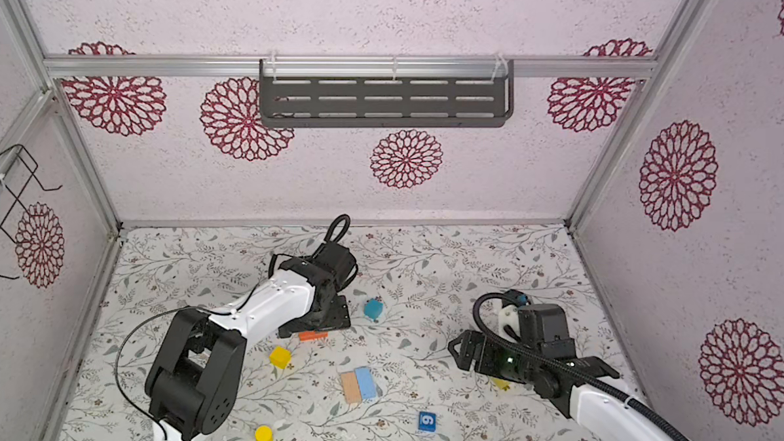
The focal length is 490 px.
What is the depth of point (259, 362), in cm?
99.3
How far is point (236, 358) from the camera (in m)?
0.548
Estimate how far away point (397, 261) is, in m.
1.166
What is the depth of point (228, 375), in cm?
54.8
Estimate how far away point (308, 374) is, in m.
0.972
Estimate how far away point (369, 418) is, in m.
0.919
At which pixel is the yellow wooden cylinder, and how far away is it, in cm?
(263, 436), 86.8 cm
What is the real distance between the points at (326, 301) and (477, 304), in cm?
23.3
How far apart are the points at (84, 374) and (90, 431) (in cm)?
12.7
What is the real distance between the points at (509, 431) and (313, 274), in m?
0.495
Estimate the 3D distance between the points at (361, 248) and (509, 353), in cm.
51.1
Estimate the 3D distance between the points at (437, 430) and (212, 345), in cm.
50.8
